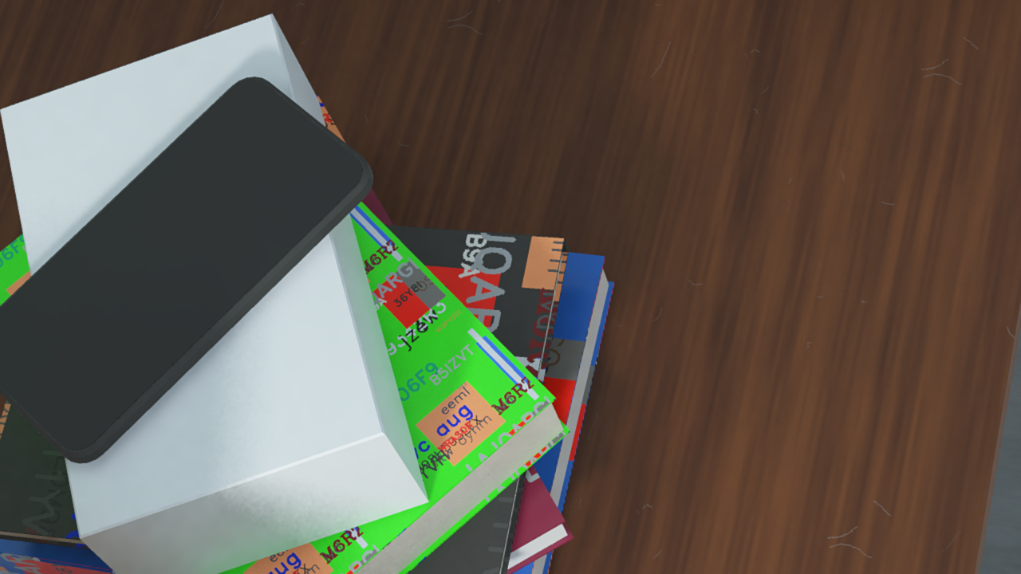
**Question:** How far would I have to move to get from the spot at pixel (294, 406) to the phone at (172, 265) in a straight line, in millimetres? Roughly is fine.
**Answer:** 70 mm

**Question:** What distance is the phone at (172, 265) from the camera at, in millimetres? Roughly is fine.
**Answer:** 768 mm

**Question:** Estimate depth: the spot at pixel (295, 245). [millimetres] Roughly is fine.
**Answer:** 762 mm

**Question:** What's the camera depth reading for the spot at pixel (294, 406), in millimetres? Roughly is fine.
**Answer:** 742 mm

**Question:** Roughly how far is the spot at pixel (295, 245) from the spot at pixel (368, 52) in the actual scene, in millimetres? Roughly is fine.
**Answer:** 243 mm

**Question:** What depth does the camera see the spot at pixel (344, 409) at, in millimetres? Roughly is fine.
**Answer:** 738 mm

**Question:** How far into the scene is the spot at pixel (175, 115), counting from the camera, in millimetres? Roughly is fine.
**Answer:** 807 mm

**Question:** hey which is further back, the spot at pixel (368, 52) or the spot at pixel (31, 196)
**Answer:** the spot at pixel (368, 52)

